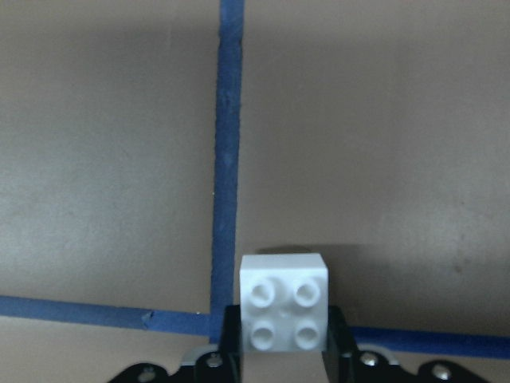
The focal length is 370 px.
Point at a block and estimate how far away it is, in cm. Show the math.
Location: (284, 286)
Edge pixels: (284, 254), (284, 351)
Span in pixels = 351 - 254 = 97 px
True span ≈ 3.7 cm
Depth = focal length × true span / span in pixels = 370 × 3.7 / 97 = 14.1 cm
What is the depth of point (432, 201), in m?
0.155
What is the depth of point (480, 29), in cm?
14.7
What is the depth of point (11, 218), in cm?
17.2
